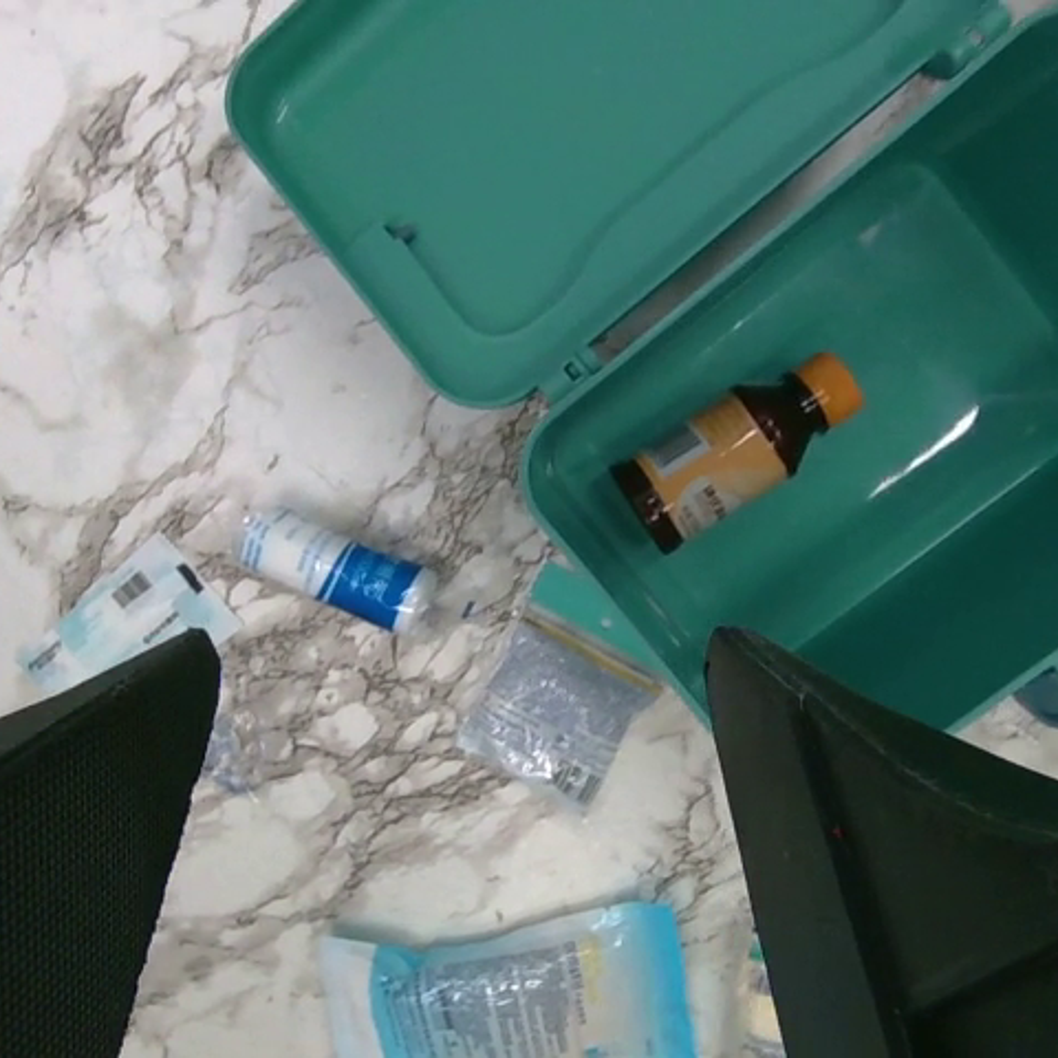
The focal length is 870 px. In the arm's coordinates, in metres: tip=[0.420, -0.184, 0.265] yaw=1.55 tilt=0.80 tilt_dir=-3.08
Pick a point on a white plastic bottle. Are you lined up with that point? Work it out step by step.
White plastic bottle: at (386, 589)
Spot straight below the gripper: (526, 538)
Offset right in the image ≈ -0.057 m
Offset up in the image ≈ -0.019 m
Image right, in the arm's axes = (cos(yaw), sin(yaw)) = (cos(1.55), sin(1.55)) = (0.021, 1.000)
Image up, in the arm's axes = (-sin(yaw), cos(yaw)) = (-1.000, 0.021)
Move = offset right * image right + offset up * image up = -0.057 * (0.021, 1.000) + (-0.019) * (-1.000, 0.021) = (0.018, -0.057) m
Goal = tip + move = (0.420, -0.184) + (0.018, -0.057) = (0.438, -0.241) m
Distance to move = sqrt(0.018^2 + (-0.057)^2) = 0.060 m
Lined up (within 0.02 m)? 0.060 >= 0.02, so no
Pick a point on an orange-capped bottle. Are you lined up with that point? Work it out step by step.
Orange-capped bottle: at (743, 446)
Spot straight below the gripper: (526, 538)
Offset right in the image ≈ 0.085 m
Offset up in the image ≈ 0.040 m
Image right, in the arm's axes = (cos(yaw), sin(yaw)) = (cos(1.55), sin(1.55)) = (0.021, 1.000)
Image up, in the arm's axes = (-sin(yaw), cos(yaw)) = (-1.000, 0.021)
Move = offset right * image right + offset up * image up = 0.085 * (0.021, 1.000) + 0.040 * (-1.000, 0.021) = (-0.038, 0.086) m
Goal = tip + move = (0.420, -0.184) + (-0.038, 0.086) = (0.382, -0.098) m
Distance to move = sqrt((-0.038)^2 + 0.086^2) = 0.094 m
Lined up (within 0.02 m)? 0.094 >= 0.02, so no
